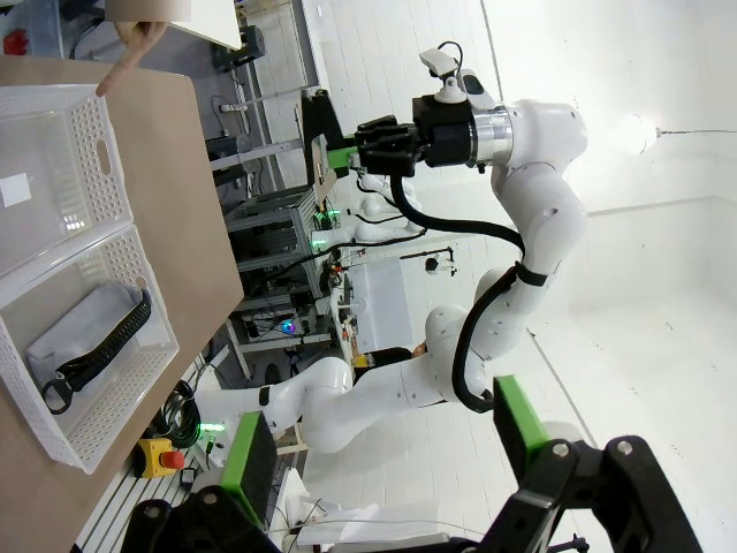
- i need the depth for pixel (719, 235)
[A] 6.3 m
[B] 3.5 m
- [B] 3.5 m
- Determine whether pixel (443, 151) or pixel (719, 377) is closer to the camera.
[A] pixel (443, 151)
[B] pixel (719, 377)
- [A] pixel (443, 151)
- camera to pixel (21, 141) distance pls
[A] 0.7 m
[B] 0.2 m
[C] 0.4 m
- [C] 0.4 m
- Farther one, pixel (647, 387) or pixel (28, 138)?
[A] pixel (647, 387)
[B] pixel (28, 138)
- [A] pixel (647, 387)
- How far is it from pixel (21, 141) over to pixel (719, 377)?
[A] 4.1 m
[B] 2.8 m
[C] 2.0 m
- [A] 4.1 m
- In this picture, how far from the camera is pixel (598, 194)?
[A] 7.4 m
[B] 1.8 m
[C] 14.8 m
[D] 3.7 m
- [D] 3.7 m
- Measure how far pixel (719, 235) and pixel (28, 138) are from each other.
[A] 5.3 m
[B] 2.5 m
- [A] 5.3 m
